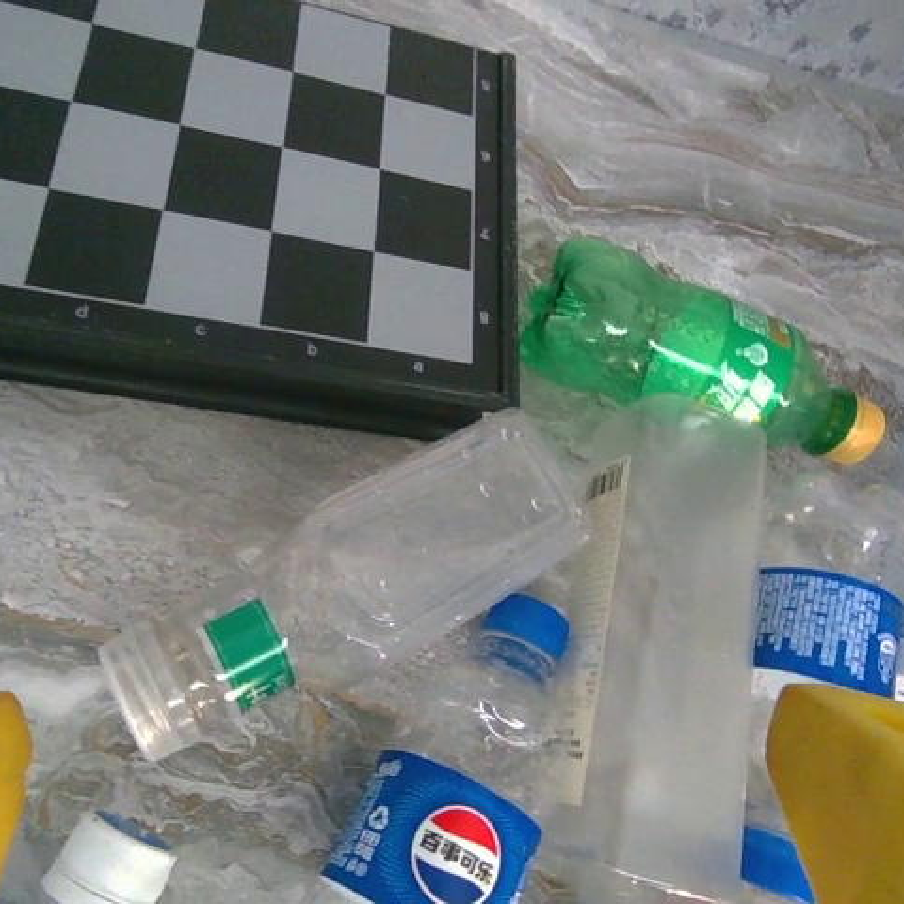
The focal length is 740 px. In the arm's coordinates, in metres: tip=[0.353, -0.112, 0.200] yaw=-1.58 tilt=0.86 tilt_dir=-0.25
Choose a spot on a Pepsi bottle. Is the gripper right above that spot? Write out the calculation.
Pepsi bottle: at (443, 829)
Where the gripper would land: (254, 740)
Gap right in the picture ~ 0.050 m
Gap up in the picture ~ -0.024 m
Picture right, in the arm's axes = (cos(yaw), sin(yaw)) = (cos(-1.58), sin(-1.58)) = (-0.009, -1.000)
Picture up, in the arm's axes = (-sin(yaw), cos(yaw)) = (1.000, -0.009)
Move = gap right * picture right + gap up * picture up = 0.050 * (-0.009, -1.000) + (-0.024) * (1.000, -0.009) = (-0.024, -0.050) m
Target = tip + move = (0.353, -0.112) + (-0.024, -0.050) = (0.329, -0.162) m
Distance to move = sqrt((-0.024)**2 + (-0.050)**2) = 0.055 m
Lined up (within 0.02 m)? 0.055 >= 0.02, so no
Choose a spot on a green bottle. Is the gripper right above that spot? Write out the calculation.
Green bottle: at (620, 330)
Where the gripper would land: (254, 740)
Gap right in the picture ~ 0.128 m
Gap up in the picture ~ 0.151 m
Picture right, in the arm's axes = (cos(yaw), sin(yaw)) = (cos(-1.58), sin(-1.58)) = (-0.009, -1.000)
Picture up, in the arm's axes = (-sin(yaw), cos(yaw)) = (1.000, -0.009)
Move = gap right * picture right + gap up * picture up = 0.128 * (-0.009, -1.000) + 0.151 * (1.000, -0.009) = (0.150, -0.129) m
Target = tip + move = (0.353, -0.112) + (0.150, -0.129) = (0.503, -0.241) m
Distance to move = sqrt(0.150**2 + (-0.129)**2) = 0.198 m
Lined up (within 0.02 m)? 0.198 >= 0.02, so no
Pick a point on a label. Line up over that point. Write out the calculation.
Label: at (247, 641)
Where the gripper would land: (254, 740)
Gap right in the picture ~ -0.008 m
Gap up in the picture ~ 0.027 m
Picture right, in the arm's axes = (cos(yaw), sin(yaw)) = (cos(-1.58), sin(-1.58)) = (-0.009, -1.000)
Picture up, in the arm's axes = (-sin(yaw), cos(yaw)) = (1.000, -0.009)
Move = gap right * picture right + gap up * picture up = -0.008 * (-0.009, -1.000) + 0.027 * (1.000, -0.009) = (0.027, 0.008) m
Target = tip + move = (0.353, -0.112) + (0.027, 0.008) = (0.380, -0.104) m
Distance to move = sqrt(0.027**2 + 0.008**2) = 0.028 m
Lined up already (within 0.02 m)? 0.028 >= 0.02, so no
